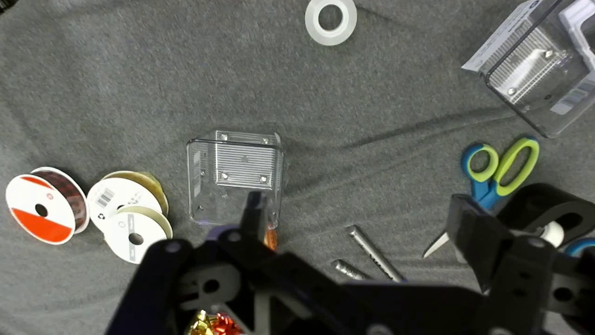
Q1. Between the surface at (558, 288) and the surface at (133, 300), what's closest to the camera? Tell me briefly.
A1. the surface at (133, 300)

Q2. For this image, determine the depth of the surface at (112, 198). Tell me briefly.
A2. About 44.3 centimeters.

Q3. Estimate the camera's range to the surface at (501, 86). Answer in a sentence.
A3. The camera is 37.4 centimeters from the surface at (501, 86).

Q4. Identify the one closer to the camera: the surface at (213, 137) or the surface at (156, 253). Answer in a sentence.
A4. The surface at (156, 253) is the nearer one.

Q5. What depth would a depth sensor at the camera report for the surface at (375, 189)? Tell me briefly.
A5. Close to 45.5 centimeters.

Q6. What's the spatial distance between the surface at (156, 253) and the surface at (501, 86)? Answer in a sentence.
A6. It's about 39.7 centimeters.

